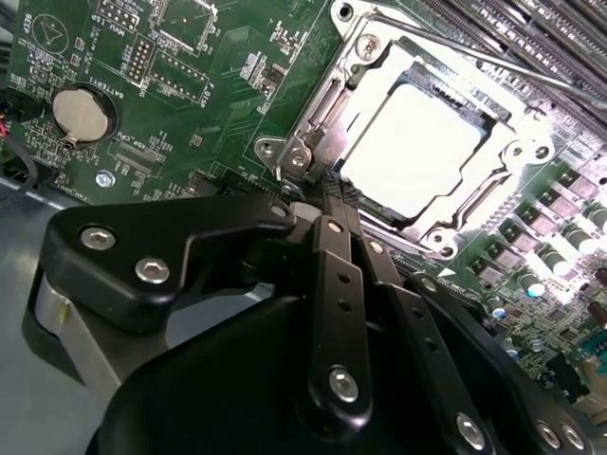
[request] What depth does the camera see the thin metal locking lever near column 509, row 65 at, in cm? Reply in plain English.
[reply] Looks like 13.1 cm.
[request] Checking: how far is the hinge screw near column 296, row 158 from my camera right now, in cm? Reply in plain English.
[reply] Estimated at 14.6 cm.
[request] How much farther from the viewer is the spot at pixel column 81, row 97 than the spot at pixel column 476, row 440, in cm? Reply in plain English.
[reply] I'd say 7.2 cm.
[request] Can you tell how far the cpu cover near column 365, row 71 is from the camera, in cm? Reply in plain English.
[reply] Maybe 13.0 cm.
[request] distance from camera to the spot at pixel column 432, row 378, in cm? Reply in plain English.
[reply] Depth: 7.2 cm.
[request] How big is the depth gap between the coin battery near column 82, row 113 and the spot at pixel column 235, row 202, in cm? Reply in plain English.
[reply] Estimated 3.1 cm.
